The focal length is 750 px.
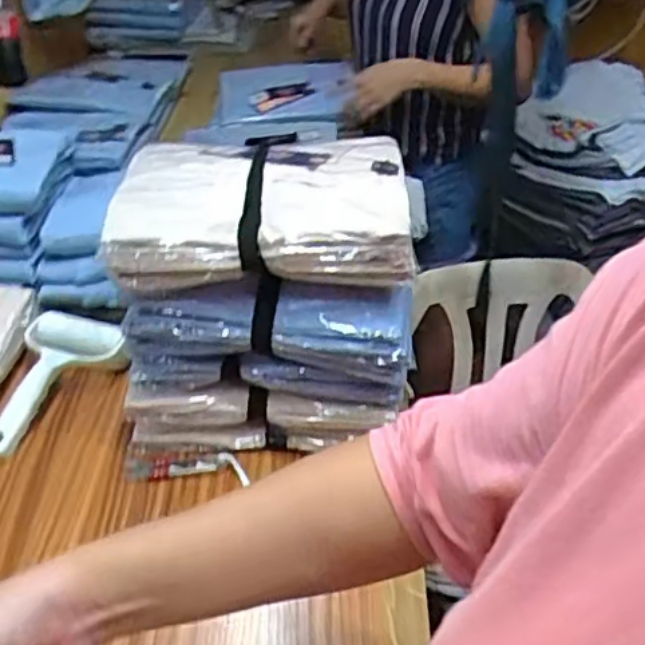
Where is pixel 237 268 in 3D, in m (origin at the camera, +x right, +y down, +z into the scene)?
(-0.071, -0.045, 0.624)

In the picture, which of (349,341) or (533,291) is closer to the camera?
(349,341)

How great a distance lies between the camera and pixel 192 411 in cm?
71.4

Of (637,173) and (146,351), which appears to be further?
(637,173)

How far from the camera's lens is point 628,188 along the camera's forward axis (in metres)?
1.726

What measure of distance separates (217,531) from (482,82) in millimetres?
838

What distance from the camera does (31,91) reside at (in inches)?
51.18

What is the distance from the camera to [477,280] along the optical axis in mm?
1210

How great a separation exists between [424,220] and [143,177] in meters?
0.860

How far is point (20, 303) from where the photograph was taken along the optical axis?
0.848 m

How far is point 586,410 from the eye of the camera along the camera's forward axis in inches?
10.50

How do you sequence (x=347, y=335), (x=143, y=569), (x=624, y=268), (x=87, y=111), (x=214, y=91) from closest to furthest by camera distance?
(x=624, y=268) < (x=143, y=569) < (x=347, y=335) < (x=87, y=111) < (x=214, y=91)

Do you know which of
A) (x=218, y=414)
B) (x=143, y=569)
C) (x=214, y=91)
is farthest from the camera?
(x=214, y=91)

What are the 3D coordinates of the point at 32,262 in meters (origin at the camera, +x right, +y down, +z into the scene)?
(-0.344, -0.071, 0.874)

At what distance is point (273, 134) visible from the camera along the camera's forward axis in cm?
126.9

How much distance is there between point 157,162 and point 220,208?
0.098m

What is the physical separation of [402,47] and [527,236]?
21.43 inches

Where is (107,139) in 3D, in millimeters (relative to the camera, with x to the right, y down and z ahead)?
(-326, -277, 1122)

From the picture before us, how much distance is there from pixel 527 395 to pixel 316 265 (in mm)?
309

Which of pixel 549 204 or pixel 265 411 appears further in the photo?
pixel 549 204

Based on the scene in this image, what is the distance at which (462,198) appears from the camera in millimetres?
1485

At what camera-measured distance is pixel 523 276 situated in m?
1.221

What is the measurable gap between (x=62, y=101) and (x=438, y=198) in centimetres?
70.9
